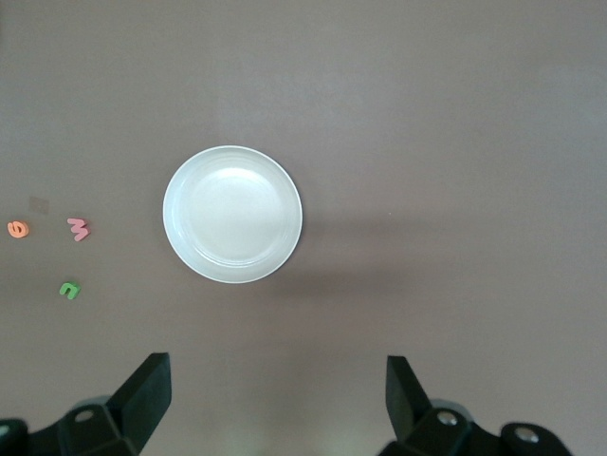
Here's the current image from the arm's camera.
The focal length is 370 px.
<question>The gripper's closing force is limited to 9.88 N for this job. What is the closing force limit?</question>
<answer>The closing force limit is 9.88 N.</answer>
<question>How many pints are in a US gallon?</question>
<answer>Eight pints</answer>
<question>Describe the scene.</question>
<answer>A round white plate sits on a plain greyish-brown surface, with three small colourful letter-like pieces to its left. Two black gripper fingers reach in from the bottom edge of the view.</answer>
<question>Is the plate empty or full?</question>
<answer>The plate is empty.</answer>
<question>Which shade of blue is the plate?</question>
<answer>White</answer>
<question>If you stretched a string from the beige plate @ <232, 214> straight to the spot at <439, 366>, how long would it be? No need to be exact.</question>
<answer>Around 40cm</answer>
